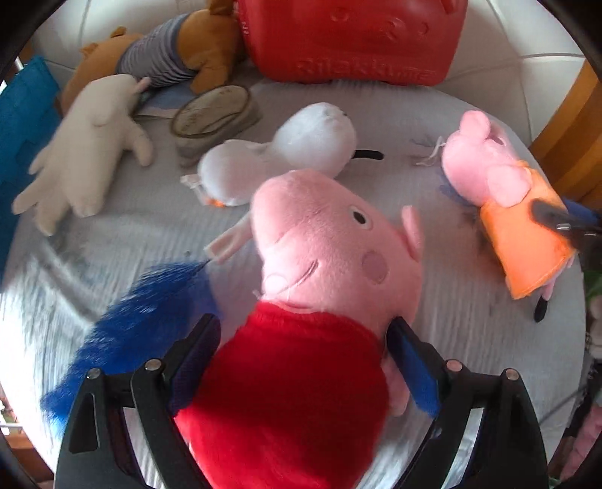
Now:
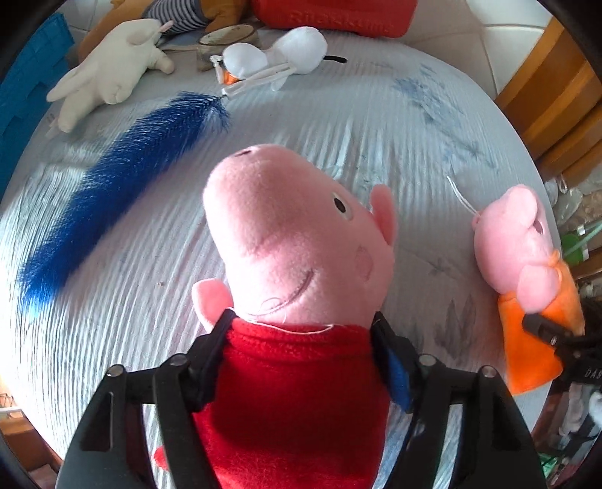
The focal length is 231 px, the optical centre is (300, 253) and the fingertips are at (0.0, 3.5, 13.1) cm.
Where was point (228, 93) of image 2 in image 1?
[213, 254]
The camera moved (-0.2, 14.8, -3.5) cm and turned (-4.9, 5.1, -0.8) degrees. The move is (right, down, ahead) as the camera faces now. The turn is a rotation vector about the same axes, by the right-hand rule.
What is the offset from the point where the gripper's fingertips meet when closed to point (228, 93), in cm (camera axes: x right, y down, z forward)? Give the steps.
In image 1: (213, 254)
Lens distortion: too large to triangulate
Estimated depth ~ 18.0 cm
Right of the camera ~ -7.1 cm
Down from the camera ~ -15.9 cm
Offset = (right, down, depth) - fingertips = (-7.1, -15.9, 18.0) - (0.0, 3.5, 13.1) = (-7.1, -19.4, 4.9) cm
If I closed now, would that point be between the fingertips? no
